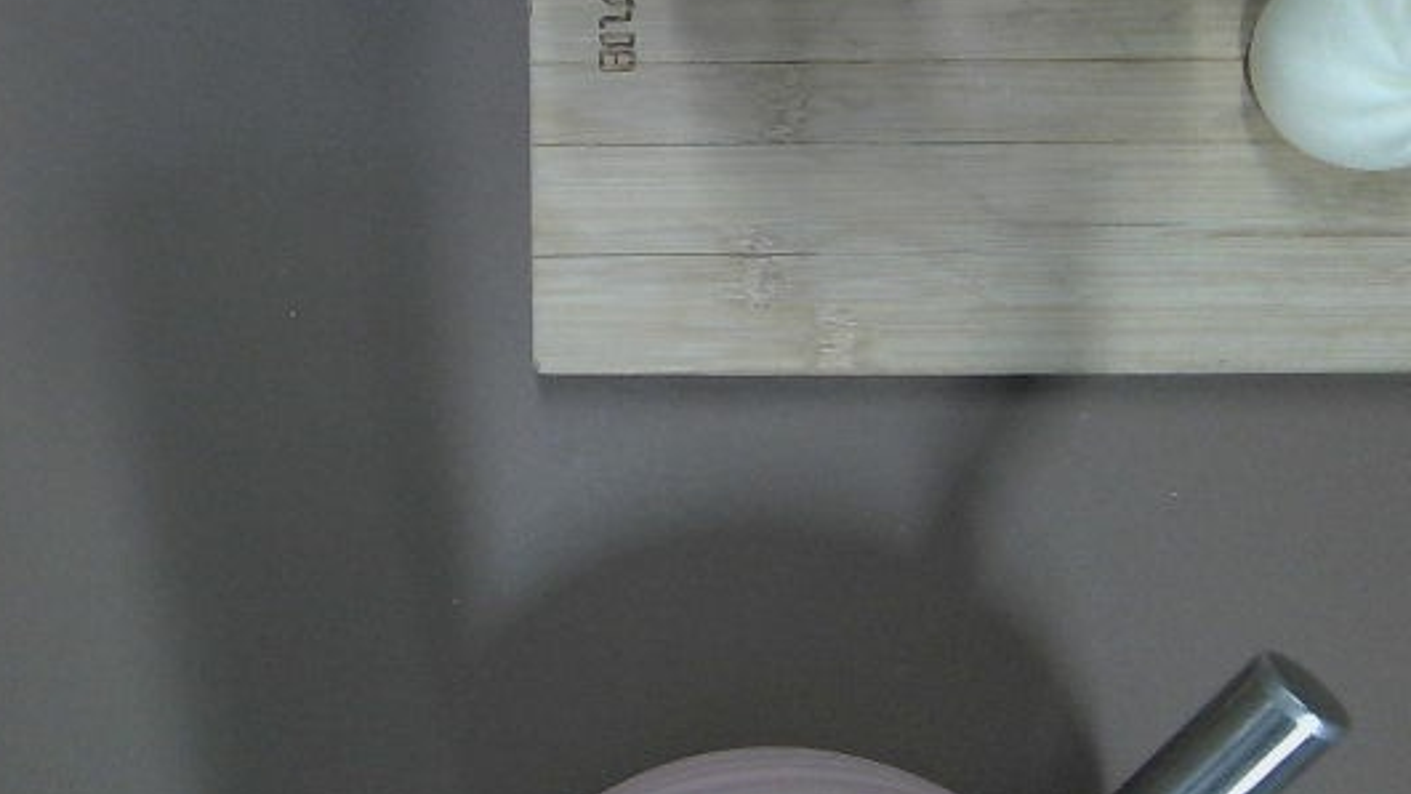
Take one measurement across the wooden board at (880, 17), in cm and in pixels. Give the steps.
Physical size ≈ 19.6 cm
Opposite edges: (531, 17), (1252, 17)
Size in the image = 1252 − 531 = 721 px
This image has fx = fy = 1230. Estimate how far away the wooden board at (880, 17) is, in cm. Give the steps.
Depth = focal length × physical size / size in the image = 1230 × 19.6 / 721 = 33.4 cm
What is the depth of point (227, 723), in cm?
36.7
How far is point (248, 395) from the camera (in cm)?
36.1
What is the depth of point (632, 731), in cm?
36.1
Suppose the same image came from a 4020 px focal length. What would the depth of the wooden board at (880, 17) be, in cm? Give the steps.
Depth = focal length × physical size / size in the image = 4020 × 19.6 / 721 = 109.3 cm
